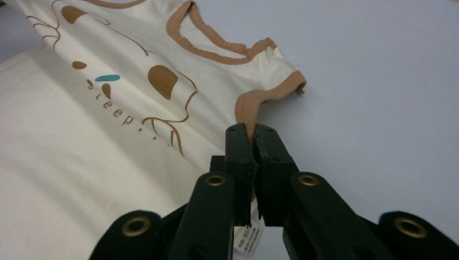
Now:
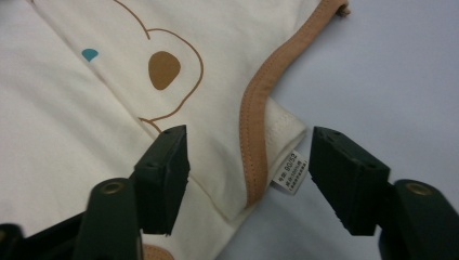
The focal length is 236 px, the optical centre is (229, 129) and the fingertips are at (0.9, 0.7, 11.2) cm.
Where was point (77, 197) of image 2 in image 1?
out of view
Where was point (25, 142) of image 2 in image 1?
[22, 220]
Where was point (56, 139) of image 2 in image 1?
[51, 216]
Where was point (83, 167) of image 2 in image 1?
[74, 242]
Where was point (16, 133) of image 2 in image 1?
[14, 212]
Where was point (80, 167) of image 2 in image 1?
[71, 242]
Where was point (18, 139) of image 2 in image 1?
[16, 217]
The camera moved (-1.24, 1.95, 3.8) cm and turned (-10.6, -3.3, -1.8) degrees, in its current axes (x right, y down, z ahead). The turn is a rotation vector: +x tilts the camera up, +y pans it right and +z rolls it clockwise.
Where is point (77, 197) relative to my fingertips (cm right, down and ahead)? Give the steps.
Match in image 1: out of view, so can't triangulate
Depth by eye ≈ 12.7 cm
Right of the camera = (x − centre x) × depth ÷ focal length = (77 − 229) × 12.7 ÷ 236 = -8.2 cm
Down from the camera = (y − centre y) × depth ÷ focal length = (197 − 129) × 12.7 ÷ 236 = 3.7 cm
Offset = (right, down, depth) − fingertips = (-8.2, 3.7, 12.7) − (0.9, 0.7, 11.2) = (-9.1, 3.0, 1.5) cm
Between the fingers? no
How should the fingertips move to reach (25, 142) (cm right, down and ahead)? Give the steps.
Match in image 1: (22, 220)
Lens distortion: small
Corrected for the turn = (22, 220) rotated by (10.6, 3.3, 1.8) degrees = (52, 164)
Shift in x = 52 − 25 = 27 px
Pixels from centre = 52 − 229 = -177 px
Depth = (focal length × move right − pixels from centre × move ahead) ÷ shift = (236 × (-1.24) − (-177) × 3.8) ÷ 27 = (-292.64 − (-672.6)) ÷ 27 = 379.96 ÷ 27 = 14.1 cm
Right of the camera = (x − centre x) × depth ÷ focal length = (25 − 229) × 14.1 ÷ 236 = -12.2 cm
Down from the camera = (y − centre y) × depth ÷ focal length = (142 − 129) × 14.1 ÷ 236 = 0.8 cm
Offset = (right, down, depth) − fingertips = (-12.2, 0.8, 14.1) − (0.9, 0.7, 11.2) = (-13.1, 0.1, 2.9) cm
Between the fingers? no
